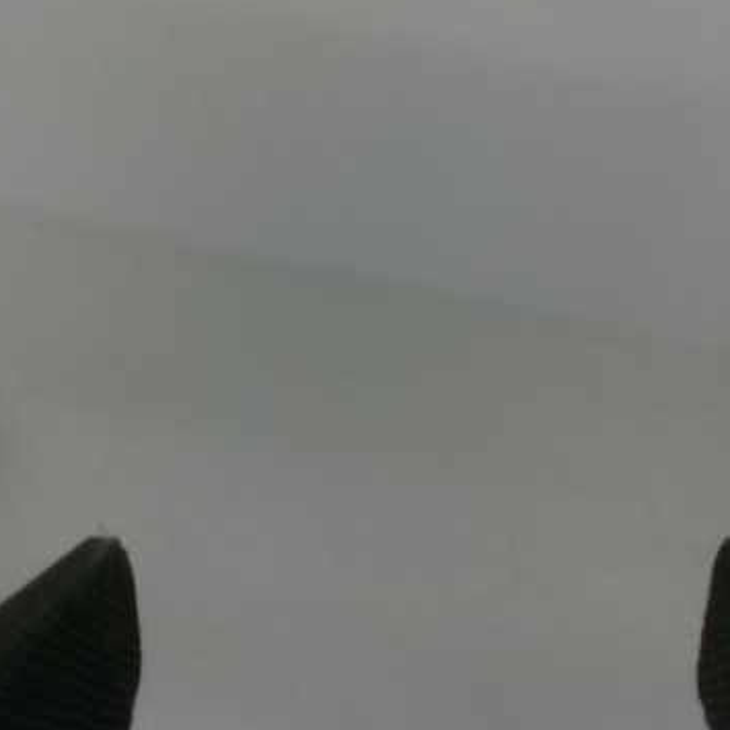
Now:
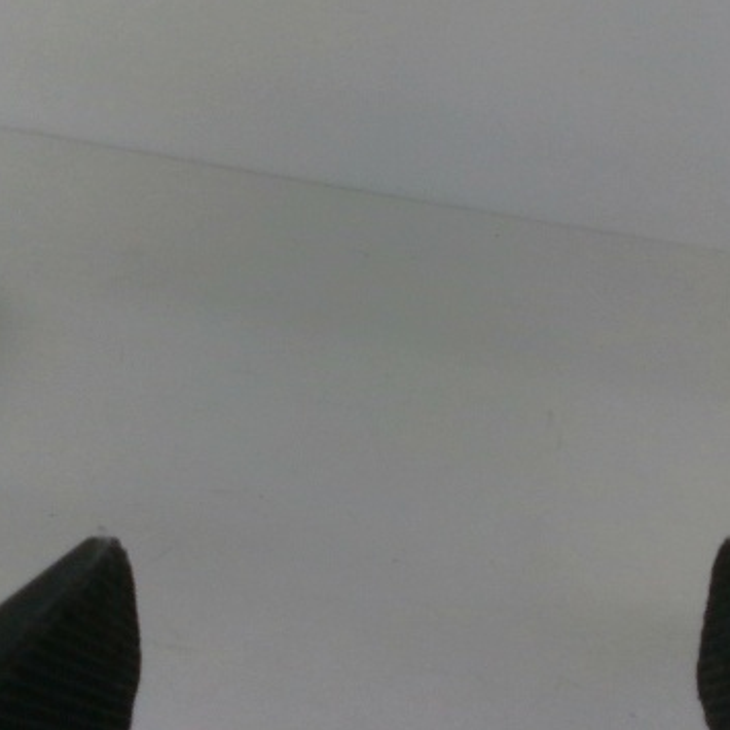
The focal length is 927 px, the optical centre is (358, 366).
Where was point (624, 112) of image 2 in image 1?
[609, 218]
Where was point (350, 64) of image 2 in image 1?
[343, 164]
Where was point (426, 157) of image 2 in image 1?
[416, 250]
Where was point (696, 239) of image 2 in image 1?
[676, 335]
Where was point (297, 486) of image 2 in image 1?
[270, 649]
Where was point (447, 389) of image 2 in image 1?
[419, 527]
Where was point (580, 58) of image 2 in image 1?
[568, 168]
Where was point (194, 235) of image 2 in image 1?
[186, 339]
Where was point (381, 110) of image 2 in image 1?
[373, 206]
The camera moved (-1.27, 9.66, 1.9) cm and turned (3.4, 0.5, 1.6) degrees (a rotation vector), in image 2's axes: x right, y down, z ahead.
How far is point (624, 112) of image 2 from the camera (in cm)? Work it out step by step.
Same point in image 1: (609, 218)
Lens distortion: small
With the camera's turn undone = (609, 218) rotated by (-3.4, -0.5, -1.6) degrees = (595, 267)
Shift in y = 267 - 112 = 155 px
Pixels from centre = 267 - 366 = -99 px
Depth = (focal length × move down - pixels from centre × move ahead) / shift = (927 × 9.66 - (-99) × 1.9) / 155 = (8954.82 - (-188.1)) / 155 = 9142.92 / 155 = 59.0 cm
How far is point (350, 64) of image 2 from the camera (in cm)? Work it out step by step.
Same point in image 1: (343, 164)
Lens distortion: small
With the camera's turn undone = (343, 164) rotated by (-3.4, -0.5, -1.6) degrees = (330, 222)
Shift in y = 222 - 64 = 158 px
Pixels from centre = 222 - 366 = -144 px
Depth = (focal length × move down - pixels from centre × move ahead) / shift = (927 × 9.66 - (-144) × 1.9) / 158 = (8954.82 - (-273.6)) / 158 = 9228.42 / 158 = 58.4 cm
